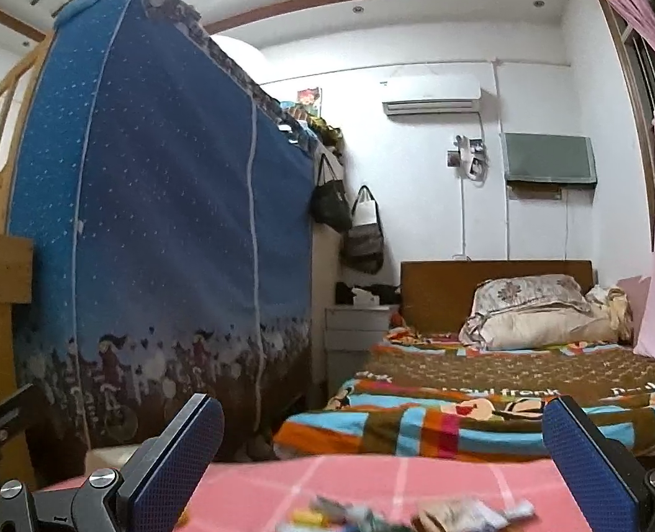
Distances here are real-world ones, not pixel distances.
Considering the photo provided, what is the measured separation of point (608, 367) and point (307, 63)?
3370 millimetres

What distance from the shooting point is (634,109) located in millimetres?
1524

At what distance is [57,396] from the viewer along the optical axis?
73.1 centimetres

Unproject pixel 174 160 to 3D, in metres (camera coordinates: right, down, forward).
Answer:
(-0.462, -0.314, 1.048)

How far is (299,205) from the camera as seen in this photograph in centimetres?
197.5

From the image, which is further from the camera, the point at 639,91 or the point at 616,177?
the point at 616,177

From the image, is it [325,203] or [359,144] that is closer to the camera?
[325,203]

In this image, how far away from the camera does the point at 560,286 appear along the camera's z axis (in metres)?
1.990

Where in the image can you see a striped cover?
(475, 406)

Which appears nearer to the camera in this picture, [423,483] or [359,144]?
[423,483]

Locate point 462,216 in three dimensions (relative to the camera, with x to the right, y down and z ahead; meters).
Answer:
(0.999, -0.374, 2.709)

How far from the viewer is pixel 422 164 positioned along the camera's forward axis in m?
2.832

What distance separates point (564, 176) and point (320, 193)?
5.952 feet

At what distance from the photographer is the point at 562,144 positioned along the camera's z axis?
2414 millimetres

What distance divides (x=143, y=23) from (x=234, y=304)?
0.990 meters

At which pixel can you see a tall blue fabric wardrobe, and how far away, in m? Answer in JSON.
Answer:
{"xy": [153, 244], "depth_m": 0.969}

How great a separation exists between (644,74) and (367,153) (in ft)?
7.026

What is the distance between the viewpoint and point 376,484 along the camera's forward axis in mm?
355

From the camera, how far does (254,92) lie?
1.525 m
